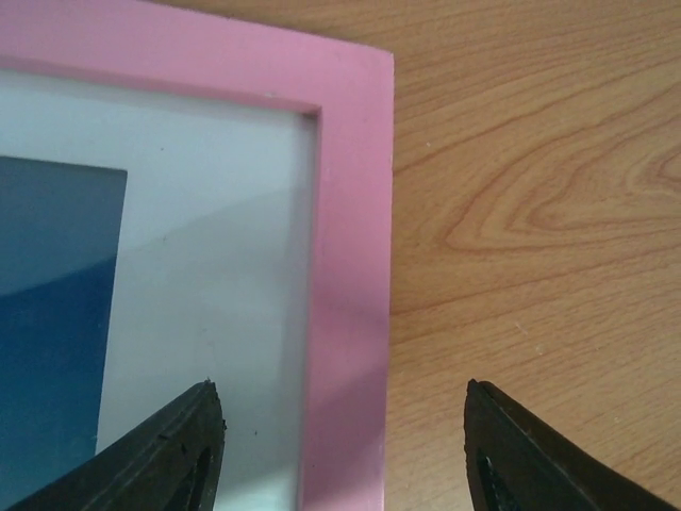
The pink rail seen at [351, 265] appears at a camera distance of 10.9 centimetres.
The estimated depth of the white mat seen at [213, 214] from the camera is 11.2 centimetres.
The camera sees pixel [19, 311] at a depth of 9.9 centimetres.
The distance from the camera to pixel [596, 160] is 15.2 centimetres.
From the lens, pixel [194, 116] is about 11.2 centimetres away.
